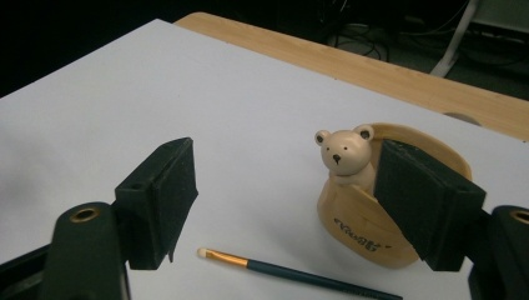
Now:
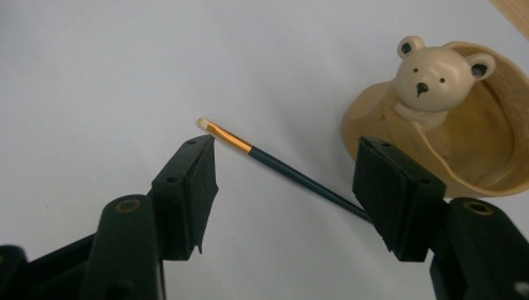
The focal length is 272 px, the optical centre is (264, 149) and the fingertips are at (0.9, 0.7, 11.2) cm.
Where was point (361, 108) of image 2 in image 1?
[323, 195]
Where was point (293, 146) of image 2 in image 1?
[284, 248]
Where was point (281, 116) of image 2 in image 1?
[265, 227]
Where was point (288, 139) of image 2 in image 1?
[277, 243]
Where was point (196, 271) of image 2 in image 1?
out of view
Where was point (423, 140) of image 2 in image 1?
[365, 195]
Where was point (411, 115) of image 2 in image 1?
[346, 181]
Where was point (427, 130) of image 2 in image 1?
[364, 187]
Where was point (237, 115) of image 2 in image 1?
[229, 237]
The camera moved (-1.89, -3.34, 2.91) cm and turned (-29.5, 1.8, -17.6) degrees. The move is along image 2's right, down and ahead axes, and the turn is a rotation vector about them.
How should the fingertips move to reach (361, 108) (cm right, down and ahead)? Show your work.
In image 1: (323, 195)
Lens distortion: small
Corrected for the turn = (323, 195) rotated by (29.5, -1.8, 17.6) degrees = (321, 69)
Disparity in x = 321 - 361 = -40 px
Pixels from centre = 321 - 264 = 57 px
Depth = (focal length × move right - pixels from centre × move ahead) / disparity = (272 × (-1.89) - 57 × 2.91) / (-40) = (-514.08 - 165.87) / (-40) = -679.95 / (-40) = 17.0 cm
Right of the camera = (x - centre x) × depth / focal length = (361 - 264) × 17.0 / 272 = 6.1 cm
Down from the camera = (y - centre y) × depth / focal length = (108 - 149) × 17.0 / 272 = -2.6 cm
From the fingertips = (right, down, depth) - fingertips = (6.1, -2.6, 17.0) - (0.9, 0.7, 11.2) = (5.2, -3.3, 5.8) cm
Would the fingertips close on that exact spot? no
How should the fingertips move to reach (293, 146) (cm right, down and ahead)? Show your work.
In image 1: (284, 248)
Lens distortion: small
Corrected for the turn = (284, 248) rotated by (29.5, -1.8, 17.6) degrees = (266, 106)
Disparity in y = 106 - 146 = -40 px
Pixels from centre = 106 - 149 = -43 px
Depth = (focal length × move down - pixels from centre × move ahead) / disparity = (272 × (-3.34) - (-43) × 2.91) / (-40) = (-908.48 - (-125.13)) / (-40) = -783.35 / (-40) = 19.6 cm
Right of the camera = (x - centre x) × depth / focal length = (293 - 264) × 19.6 / 272 = 2.1 cm
Down from the camera = (y - centre y) × depth / focal length = (146 - 149) × 19.6 / 272 = -0.2 cm
From the fingertips = (right, down, depth) - fingertips = (2.1, -0.2, 19.6) - (0.9, 0.7, 11.2) = (1.2, -0.9, 8.4) cm
Would the fingertips close on that exact spot? no
